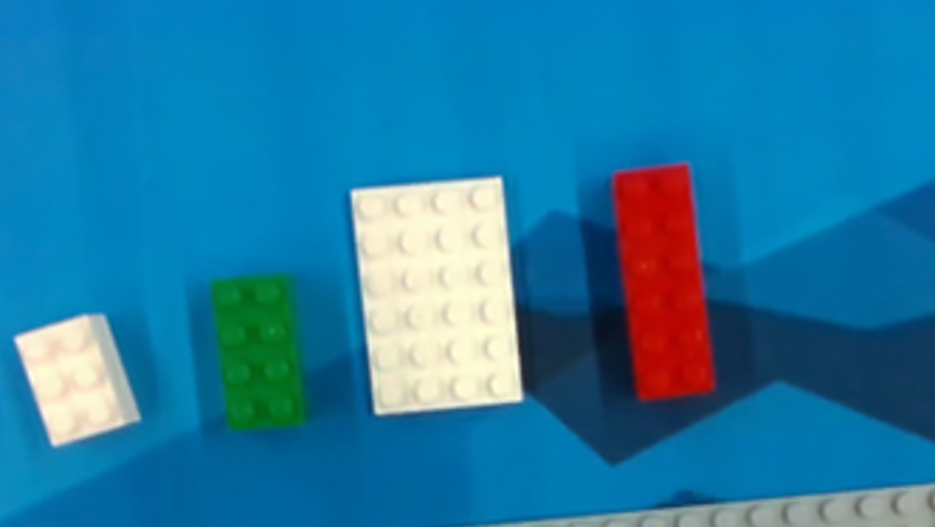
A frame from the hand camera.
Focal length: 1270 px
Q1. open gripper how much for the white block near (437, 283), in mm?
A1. 31

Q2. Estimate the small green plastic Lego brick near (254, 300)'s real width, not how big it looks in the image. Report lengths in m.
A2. 0.016

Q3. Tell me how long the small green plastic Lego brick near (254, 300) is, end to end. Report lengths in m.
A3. 0.032

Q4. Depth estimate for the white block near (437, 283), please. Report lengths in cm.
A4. 27.1

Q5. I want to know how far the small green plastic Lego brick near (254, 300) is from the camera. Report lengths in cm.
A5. 26.5

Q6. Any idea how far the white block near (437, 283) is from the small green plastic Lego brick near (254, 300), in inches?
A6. 1.5

